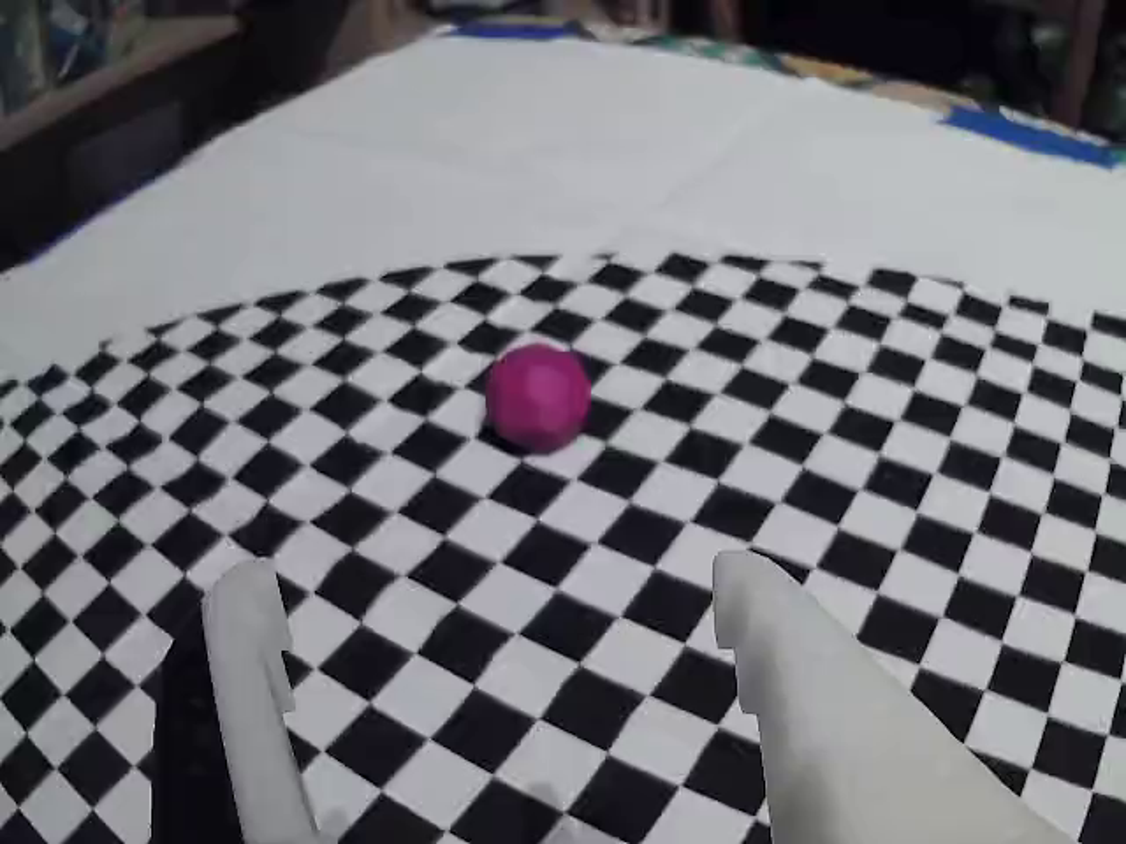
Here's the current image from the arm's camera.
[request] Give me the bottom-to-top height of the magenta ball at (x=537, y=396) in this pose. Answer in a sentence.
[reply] The magenta ball at (x=537, y=396) rises 3.1 centimetres from the work surface.
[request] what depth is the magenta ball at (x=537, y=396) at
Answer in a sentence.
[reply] The estimated depth of the magenta ball at (x=537, y=396) from the camera is 29.7 centimetres.
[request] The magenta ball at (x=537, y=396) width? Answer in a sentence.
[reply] The magenta ball at (x=537, y=396) is approximately 3.3 centimetres in width.
